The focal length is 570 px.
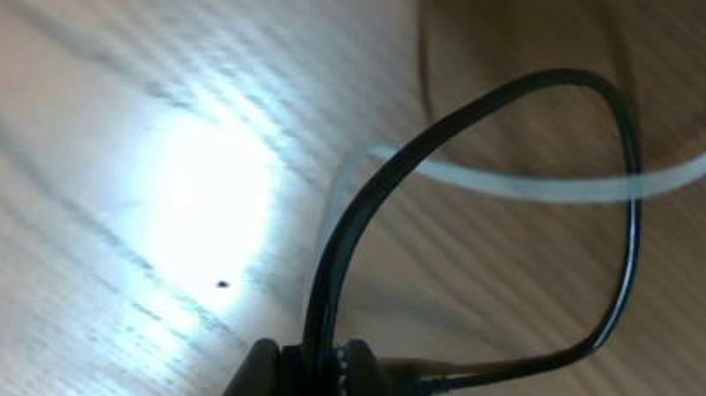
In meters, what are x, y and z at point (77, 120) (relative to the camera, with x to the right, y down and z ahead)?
(-0.099, -0.028, 0.195)

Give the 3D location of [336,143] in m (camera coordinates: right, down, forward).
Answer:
(-0.006, -0.019, 0.196)

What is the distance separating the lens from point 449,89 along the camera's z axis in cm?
18.7

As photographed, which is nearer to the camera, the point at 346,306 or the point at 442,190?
the point at 442,190

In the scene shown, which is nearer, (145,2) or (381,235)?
(145,2)

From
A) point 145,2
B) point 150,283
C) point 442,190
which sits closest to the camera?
point 145,2

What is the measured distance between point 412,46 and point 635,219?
100 millimetres

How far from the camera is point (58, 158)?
201 mm

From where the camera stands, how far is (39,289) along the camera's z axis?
0.226m

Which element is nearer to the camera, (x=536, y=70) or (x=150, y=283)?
(x=536, y=70)

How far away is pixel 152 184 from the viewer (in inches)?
8.06

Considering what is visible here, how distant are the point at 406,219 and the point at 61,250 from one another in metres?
0.136

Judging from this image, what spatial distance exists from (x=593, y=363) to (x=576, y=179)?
8.1 cm

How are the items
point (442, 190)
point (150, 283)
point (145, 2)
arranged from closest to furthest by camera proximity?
point (145, 2) → point (442, 190) → point (150, 283)

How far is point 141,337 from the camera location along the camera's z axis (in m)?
0.235

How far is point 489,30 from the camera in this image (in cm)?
17.9

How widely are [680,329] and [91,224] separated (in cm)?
22.9

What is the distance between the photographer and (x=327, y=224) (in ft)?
0.687

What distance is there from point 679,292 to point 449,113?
111mm

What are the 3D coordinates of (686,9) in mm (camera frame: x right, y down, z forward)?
(101, -57, 175)

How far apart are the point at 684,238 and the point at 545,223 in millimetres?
49

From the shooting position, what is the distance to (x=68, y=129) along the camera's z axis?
0.645 ft

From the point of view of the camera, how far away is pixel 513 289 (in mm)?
218
